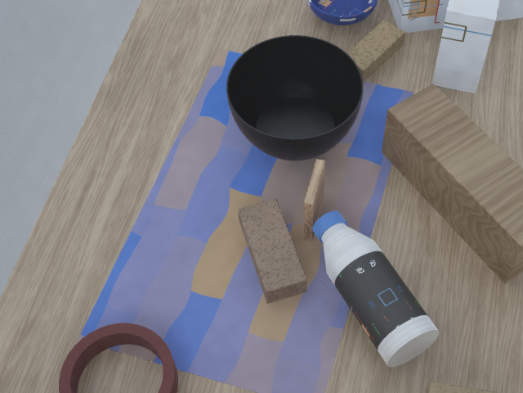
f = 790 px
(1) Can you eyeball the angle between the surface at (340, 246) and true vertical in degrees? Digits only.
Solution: 58
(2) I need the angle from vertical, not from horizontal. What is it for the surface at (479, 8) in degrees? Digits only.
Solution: 90
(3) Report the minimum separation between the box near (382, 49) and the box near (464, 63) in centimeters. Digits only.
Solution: 4.1
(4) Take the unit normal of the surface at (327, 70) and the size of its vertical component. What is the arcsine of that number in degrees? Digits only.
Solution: 19
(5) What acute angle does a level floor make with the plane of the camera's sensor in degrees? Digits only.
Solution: 34
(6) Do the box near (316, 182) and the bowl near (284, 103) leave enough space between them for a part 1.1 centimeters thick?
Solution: Yes
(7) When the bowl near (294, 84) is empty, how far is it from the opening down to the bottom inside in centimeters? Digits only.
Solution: 6.6
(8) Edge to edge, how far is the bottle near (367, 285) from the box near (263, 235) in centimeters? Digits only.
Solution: 1.9
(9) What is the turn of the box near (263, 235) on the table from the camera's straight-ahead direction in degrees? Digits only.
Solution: 13
